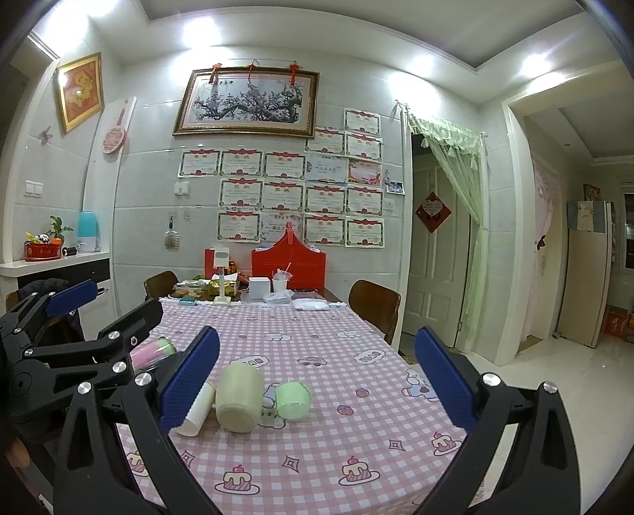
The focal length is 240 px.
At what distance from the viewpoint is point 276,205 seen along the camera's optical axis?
4.904 feet

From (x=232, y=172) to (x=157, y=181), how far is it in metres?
0.538

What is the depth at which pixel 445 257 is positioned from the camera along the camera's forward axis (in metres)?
2.192

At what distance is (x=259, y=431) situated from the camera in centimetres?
29.8

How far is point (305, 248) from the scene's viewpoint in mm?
1337

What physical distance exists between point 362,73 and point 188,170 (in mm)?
1508

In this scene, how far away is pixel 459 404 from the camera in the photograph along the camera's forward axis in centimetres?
6.9

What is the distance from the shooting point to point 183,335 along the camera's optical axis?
1.982ft

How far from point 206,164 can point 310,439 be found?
1.569m

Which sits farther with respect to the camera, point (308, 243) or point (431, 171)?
point (431, 171)

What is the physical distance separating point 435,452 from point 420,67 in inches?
93.19

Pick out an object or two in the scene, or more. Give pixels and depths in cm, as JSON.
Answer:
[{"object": "pink-and-green cup", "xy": [153, 351], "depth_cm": 38.1}]

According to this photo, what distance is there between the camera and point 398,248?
1.676 m

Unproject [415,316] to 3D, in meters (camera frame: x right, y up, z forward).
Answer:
(1.075, -0.617, 2.456)

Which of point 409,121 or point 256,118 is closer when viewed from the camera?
point 256,118

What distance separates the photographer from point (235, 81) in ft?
4.369

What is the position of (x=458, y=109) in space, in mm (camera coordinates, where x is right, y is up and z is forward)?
(1349, 1420, 1713)

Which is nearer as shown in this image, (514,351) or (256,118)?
(256,118)
